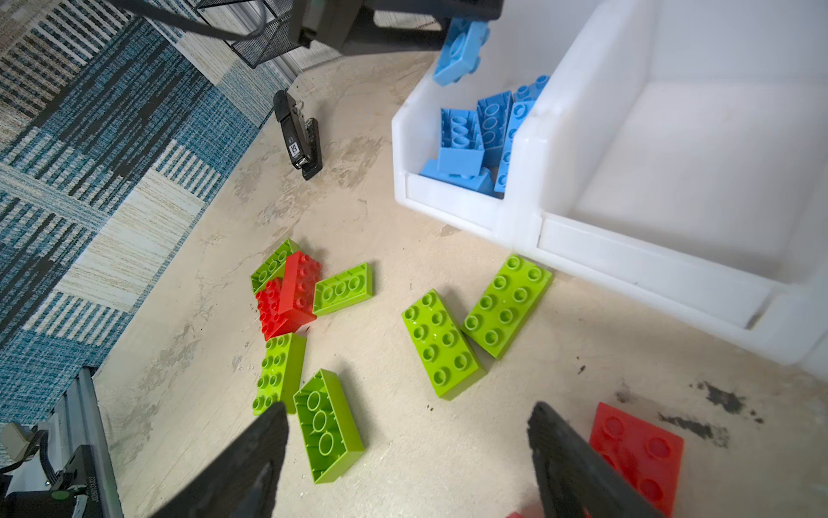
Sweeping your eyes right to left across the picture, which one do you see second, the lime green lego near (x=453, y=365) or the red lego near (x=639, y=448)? the lime green lego
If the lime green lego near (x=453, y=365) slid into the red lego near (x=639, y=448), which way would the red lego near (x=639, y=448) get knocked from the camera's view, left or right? right
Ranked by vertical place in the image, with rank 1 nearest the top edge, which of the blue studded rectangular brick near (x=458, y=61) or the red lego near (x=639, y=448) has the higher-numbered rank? the red lego
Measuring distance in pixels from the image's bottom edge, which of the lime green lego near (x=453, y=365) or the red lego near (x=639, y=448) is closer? the red lego
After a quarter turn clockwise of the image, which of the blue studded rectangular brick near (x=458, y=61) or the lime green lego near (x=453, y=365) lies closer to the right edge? the blue studded rectangular brick
